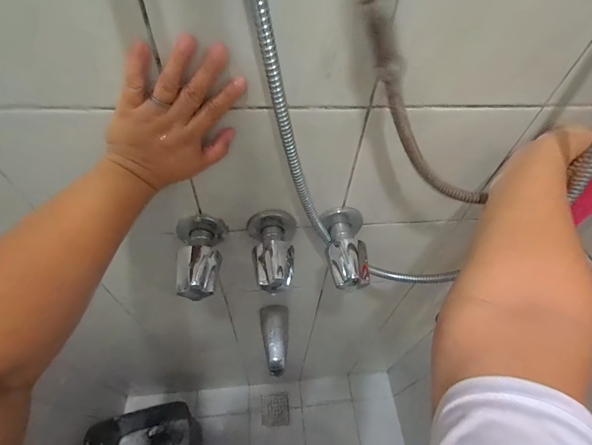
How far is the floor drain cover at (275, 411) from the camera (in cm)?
118.4
